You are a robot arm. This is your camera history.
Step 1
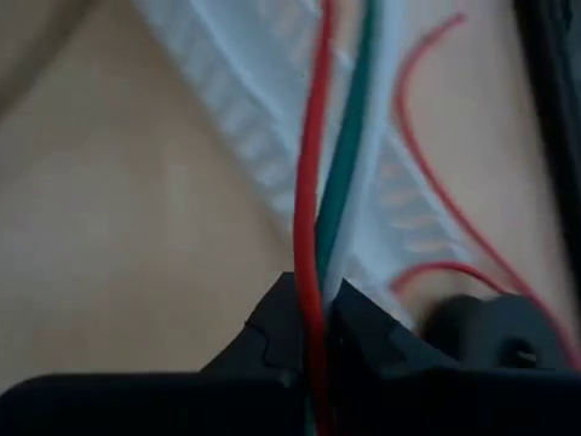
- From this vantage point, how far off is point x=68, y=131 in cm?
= 17.3
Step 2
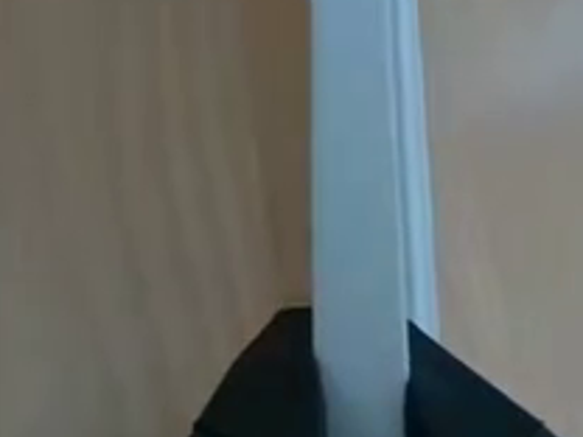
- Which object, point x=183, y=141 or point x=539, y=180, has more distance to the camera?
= point x=539, y=180
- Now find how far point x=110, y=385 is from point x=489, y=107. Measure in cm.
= 9.7
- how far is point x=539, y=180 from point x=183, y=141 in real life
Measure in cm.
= 7.4
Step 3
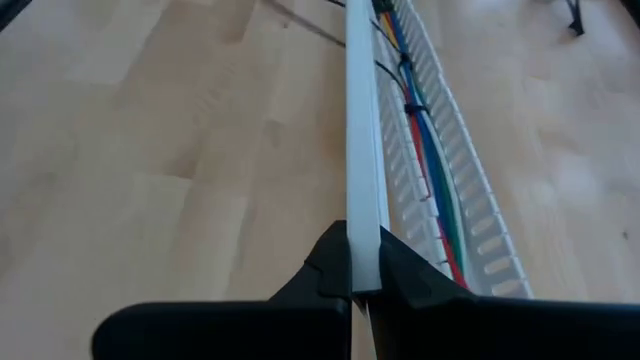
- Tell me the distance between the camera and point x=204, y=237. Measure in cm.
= 22.1
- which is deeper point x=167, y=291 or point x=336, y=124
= point x=336, y=124
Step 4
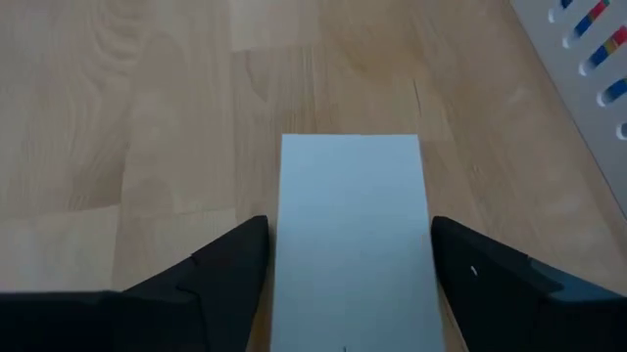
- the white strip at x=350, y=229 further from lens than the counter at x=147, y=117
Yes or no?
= no
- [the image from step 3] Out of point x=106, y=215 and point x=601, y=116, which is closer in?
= point x=106, y=215
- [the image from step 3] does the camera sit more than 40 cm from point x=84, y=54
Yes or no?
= no
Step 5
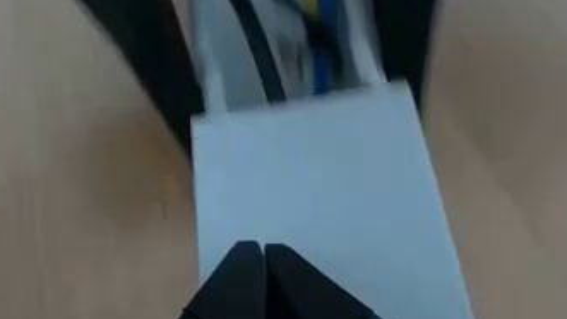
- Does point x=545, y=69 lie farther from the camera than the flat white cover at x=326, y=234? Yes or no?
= yes
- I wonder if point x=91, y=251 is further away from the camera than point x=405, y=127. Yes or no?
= yes
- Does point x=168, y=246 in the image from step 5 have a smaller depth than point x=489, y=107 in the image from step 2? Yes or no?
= yes
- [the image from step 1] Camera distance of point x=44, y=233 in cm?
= 16.1
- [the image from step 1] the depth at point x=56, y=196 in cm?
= 16.6
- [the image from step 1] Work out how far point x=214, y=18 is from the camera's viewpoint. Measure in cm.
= 20.2
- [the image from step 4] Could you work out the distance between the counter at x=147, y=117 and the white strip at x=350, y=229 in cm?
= 8.7
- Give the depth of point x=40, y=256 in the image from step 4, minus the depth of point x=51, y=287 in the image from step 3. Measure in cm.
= -9.5
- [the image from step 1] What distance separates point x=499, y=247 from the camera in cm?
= 26.7
